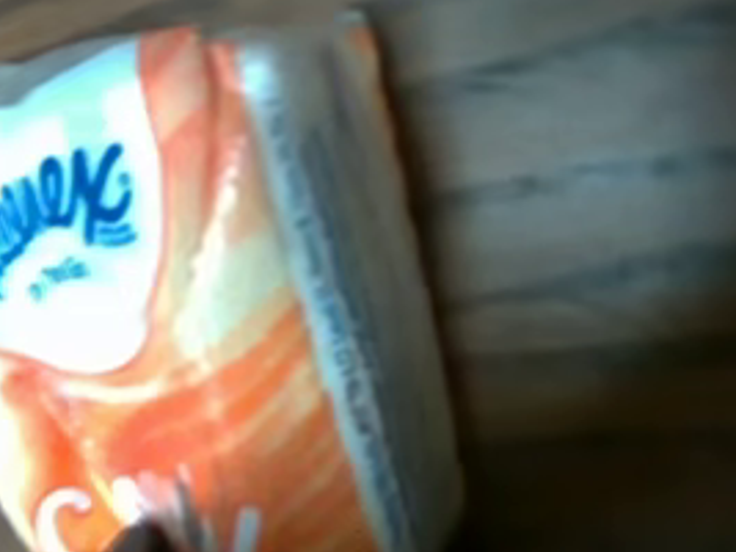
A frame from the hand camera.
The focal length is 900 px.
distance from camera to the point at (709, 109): 7.9 centimeters
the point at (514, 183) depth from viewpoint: 8.7 centimeters
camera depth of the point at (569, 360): 8.9 centimeters
